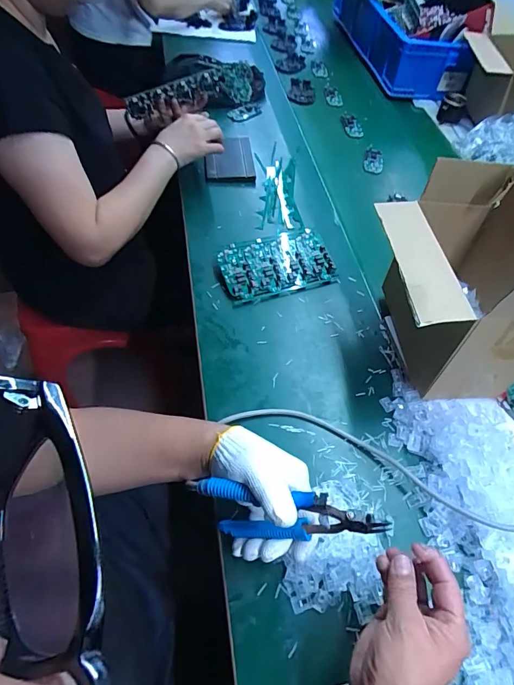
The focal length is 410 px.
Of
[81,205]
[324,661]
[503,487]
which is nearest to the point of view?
[324,661]

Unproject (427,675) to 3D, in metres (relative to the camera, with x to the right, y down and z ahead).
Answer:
(0.134, 0.262, 0.302)

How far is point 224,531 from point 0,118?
593mm

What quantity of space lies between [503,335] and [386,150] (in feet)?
2.836

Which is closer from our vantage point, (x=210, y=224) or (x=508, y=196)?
(x=508, y=196)

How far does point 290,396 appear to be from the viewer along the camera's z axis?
562 mm

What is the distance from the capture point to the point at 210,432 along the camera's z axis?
1.479 ft

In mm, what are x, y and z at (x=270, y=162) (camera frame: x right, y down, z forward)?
(31, -373, 869)

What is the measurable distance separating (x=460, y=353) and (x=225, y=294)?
0.358 m

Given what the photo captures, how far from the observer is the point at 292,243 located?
715 millimetres

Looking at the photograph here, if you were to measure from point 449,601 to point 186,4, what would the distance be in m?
1.421

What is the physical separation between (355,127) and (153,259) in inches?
23.78

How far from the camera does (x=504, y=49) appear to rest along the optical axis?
1.098m

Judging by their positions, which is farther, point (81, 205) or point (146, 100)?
point (146, 100)

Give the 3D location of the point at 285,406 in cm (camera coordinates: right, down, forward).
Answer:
(4.0, 8.7, 54.9)

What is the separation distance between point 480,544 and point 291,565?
214 mm

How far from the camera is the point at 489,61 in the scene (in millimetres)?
1101

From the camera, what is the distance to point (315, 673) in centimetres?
39.3

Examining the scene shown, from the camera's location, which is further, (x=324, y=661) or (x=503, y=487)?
(x=503, y=487)

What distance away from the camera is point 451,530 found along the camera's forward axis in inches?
17.84

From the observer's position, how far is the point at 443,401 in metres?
0.553

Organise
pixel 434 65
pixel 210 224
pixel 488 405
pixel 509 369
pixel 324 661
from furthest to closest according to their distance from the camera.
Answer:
pixel 434 65
pixel 210 224
pixel 488 405
pixel 509 369
pixel 324 661

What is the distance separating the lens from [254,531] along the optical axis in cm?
43.1
